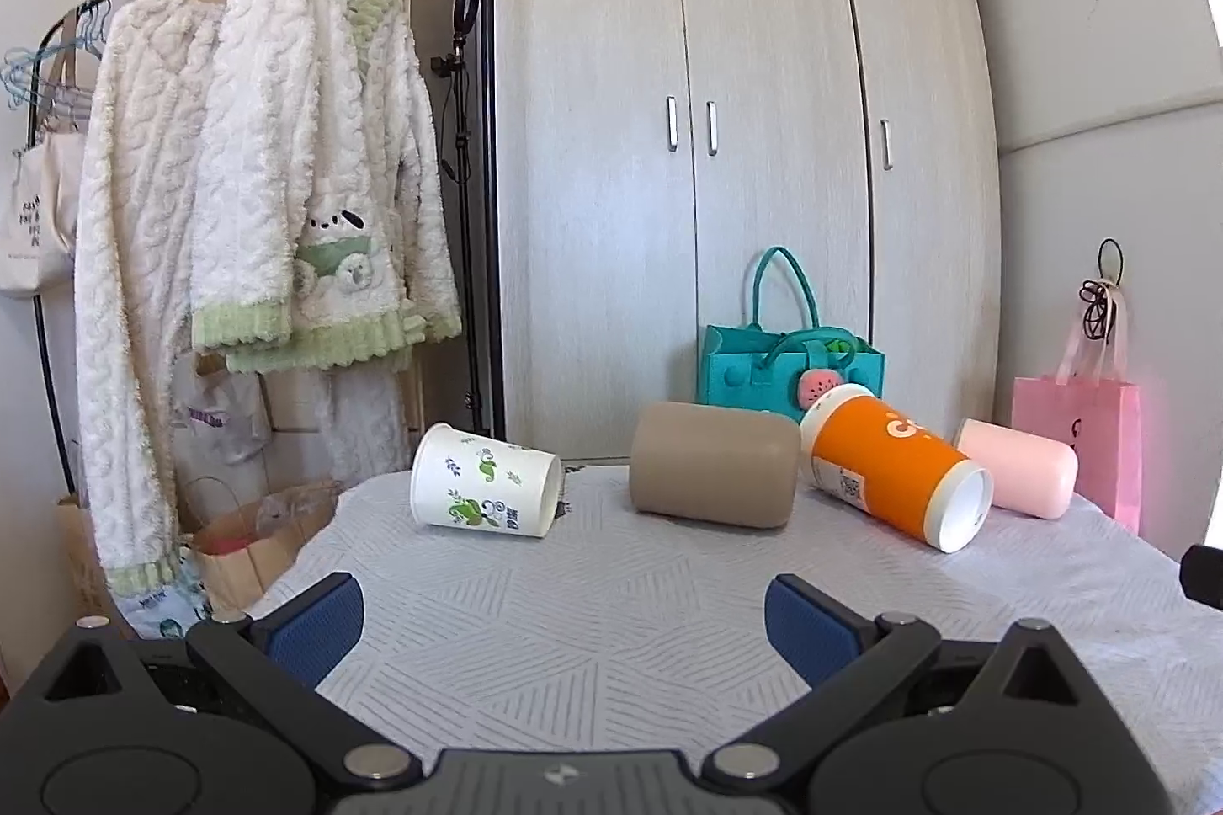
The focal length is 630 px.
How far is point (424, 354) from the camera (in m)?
1.235
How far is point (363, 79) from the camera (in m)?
0.759
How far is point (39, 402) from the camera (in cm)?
100.5
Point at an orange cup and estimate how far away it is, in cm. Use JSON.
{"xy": [890, 465], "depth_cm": 36.8}
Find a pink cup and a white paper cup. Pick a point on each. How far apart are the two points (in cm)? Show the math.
Pink cup: pixel (1016, 465), depth ≈ 37.7 cm
White paper cup: pixel (484, 481), depth ≈ 37.4 cm
Gap in the image plane ≈ 38.5 cm
Depth gap = 37.7 - 37.4 = 0.3 cm
Distance = sqrt(gap in the image plane^2 + depth gap^2) = sqrt(38.5^2 + 0.3^2) = 38.5 cm
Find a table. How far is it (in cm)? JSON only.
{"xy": [592, 653], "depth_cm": 27.2}
